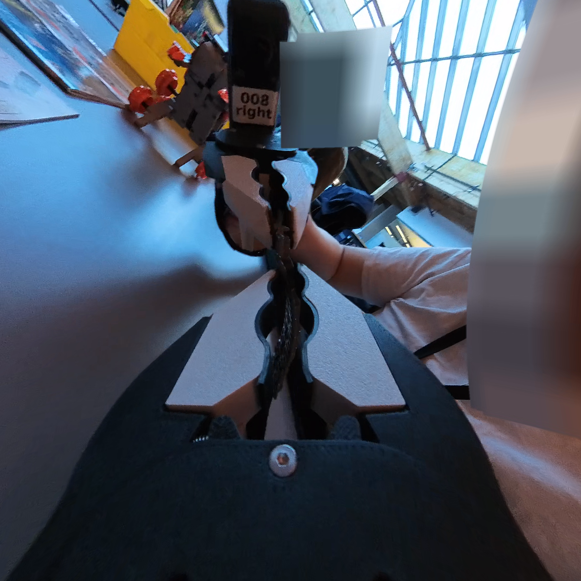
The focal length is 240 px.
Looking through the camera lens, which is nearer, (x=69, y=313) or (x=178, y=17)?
(x=69, y=313)

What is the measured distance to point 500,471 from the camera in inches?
9.37

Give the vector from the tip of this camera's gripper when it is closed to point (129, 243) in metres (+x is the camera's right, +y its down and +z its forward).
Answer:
(-0.124, -0.022, 0.035)

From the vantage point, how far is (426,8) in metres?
4.882

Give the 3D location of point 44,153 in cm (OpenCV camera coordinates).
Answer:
(-17.7, -9.9, 17.6)

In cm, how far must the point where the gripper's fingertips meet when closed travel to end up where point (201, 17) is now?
132.9

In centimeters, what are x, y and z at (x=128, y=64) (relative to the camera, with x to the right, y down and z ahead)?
(-30.8, -43.0, 46.4)

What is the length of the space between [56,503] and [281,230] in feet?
0.471

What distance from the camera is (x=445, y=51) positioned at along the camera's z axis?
16.316 feet

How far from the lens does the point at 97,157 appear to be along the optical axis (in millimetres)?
221

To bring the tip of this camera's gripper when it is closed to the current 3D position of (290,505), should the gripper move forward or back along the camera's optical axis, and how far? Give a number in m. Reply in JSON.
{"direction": "back", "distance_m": 0.109}

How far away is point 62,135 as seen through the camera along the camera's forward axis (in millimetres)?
203

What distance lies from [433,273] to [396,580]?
423 mm

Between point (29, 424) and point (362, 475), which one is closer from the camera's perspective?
point (362, 475)

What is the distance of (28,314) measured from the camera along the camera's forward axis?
0.366 feet

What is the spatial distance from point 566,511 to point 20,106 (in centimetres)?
54.4

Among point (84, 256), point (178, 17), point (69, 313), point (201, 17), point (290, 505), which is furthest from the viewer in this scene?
point (201, 17)

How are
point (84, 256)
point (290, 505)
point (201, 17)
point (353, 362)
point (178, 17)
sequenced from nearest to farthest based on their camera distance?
point (290, 505) → point (353, 362) → point (84, 256) → point (178, 17) → point (201, 17)

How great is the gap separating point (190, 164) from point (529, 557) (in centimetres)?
49.1

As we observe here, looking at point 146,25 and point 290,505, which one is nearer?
point 290,505

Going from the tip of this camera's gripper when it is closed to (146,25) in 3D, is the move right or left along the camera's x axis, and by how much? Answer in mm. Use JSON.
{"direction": "left", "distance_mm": 255}

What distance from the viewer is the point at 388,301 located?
440 millimetres

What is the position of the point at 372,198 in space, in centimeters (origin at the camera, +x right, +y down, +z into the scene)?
(45.1, -50.6, 133.9)

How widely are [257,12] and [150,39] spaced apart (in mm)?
456

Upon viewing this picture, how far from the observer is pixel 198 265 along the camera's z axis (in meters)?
0.245

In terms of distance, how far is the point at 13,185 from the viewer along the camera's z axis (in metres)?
0.143

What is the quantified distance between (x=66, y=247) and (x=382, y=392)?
185 mm
